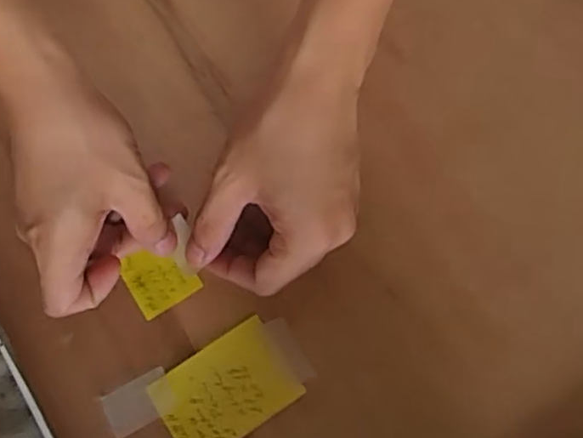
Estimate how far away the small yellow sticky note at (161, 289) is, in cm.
38.6
